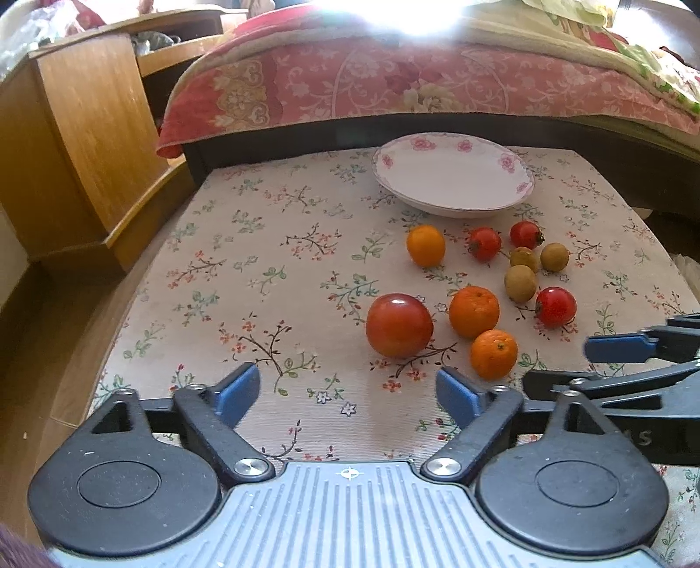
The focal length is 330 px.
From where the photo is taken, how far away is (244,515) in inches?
1.63

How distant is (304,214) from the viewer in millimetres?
335

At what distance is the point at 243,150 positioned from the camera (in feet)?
1.390

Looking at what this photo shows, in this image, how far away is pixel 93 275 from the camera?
689 millimetres

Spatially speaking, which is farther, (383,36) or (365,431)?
(383,36)

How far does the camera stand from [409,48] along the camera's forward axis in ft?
1.119

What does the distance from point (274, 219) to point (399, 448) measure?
256mm

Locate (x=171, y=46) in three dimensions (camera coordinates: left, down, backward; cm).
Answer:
(55.8, -78.6, -69.0)

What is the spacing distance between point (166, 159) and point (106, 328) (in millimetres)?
532

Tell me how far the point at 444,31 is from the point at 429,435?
1.534ft

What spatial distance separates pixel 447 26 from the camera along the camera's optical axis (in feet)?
1.022

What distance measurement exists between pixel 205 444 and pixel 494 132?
0.493m

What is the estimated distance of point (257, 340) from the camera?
9.17 inches

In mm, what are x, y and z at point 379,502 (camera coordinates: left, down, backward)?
(-5, 34, -46)

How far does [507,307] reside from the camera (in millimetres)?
233

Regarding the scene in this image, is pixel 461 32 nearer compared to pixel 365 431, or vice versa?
pixel 365 431

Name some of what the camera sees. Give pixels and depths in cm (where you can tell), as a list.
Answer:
- wooden bedside cabinet [83,144]
- large red tomato [399,324]: 19.2 cm
- table [263,262]: 28.9 cm
- yellow-orange fruit [425,245]: 25.2 cm
- red floral blanket [394,83]: 36.8 cm

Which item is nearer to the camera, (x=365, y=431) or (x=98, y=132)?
(x=365, y=431)
